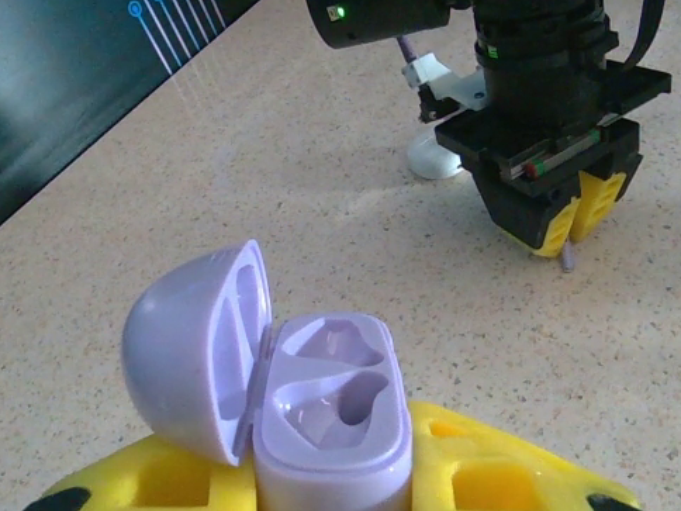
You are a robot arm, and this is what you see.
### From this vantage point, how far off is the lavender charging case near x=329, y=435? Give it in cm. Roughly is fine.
7 cm

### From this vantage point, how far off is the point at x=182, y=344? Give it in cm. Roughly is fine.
6 cm

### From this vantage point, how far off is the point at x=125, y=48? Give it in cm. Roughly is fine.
60 cm

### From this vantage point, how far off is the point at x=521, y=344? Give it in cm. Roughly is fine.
31 cm

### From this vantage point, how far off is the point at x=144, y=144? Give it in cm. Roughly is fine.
56 cm

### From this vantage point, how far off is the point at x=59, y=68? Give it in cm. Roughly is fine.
55 cm

